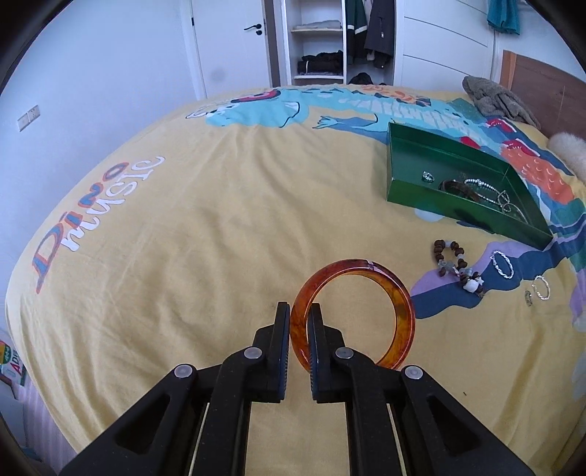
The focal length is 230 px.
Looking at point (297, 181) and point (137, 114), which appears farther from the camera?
point (137, 114)

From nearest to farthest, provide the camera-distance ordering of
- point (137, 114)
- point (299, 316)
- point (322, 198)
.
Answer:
1. point (299, 316)
2. point (322, 198)
3. point (137, 114)

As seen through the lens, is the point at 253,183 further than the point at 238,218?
Yes

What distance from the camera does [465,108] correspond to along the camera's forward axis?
60.8cm

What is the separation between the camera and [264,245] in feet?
0.744

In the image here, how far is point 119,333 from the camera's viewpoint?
15.4cm

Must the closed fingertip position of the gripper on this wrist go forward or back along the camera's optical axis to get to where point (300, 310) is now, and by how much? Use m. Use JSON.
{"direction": "back", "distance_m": 0.020}

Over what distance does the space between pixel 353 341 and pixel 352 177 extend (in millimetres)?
217

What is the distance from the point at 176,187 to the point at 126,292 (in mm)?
193

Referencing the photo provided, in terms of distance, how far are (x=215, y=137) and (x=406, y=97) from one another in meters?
0.755

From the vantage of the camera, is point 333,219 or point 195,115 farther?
point 195,115

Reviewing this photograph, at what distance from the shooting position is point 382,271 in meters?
0.129

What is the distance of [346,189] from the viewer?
277 millimetres

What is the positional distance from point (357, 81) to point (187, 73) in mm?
1670

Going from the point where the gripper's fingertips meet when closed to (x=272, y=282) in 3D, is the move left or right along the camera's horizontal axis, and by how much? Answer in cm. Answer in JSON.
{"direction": "left", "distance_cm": 2.2}

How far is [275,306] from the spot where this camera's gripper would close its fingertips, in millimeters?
59

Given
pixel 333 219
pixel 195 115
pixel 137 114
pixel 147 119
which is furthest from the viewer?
pixel 147 119

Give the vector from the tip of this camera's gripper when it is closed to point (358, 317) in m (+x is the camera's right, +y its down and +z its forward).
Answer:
(0.051, 0.022, 0.047)

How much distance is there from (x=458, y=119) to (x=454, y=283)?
0.712 metres

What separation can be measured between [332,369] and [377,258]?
0.158m

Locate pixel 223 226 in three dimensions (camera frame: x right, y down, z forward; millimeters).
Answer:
(-84, -26, 247)

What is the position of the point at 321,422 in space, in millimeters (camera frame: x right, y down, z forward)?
(16, 122, 124)

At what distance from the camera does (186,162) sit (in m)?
0.367

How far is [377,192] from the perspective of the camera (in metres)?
0.271

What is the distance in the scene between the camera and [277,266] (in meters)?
0.211

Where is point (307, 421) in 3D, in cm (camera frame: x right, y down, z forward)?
(0.7, 12.1, 12.4)

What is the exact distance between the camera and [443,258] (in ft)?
0.657
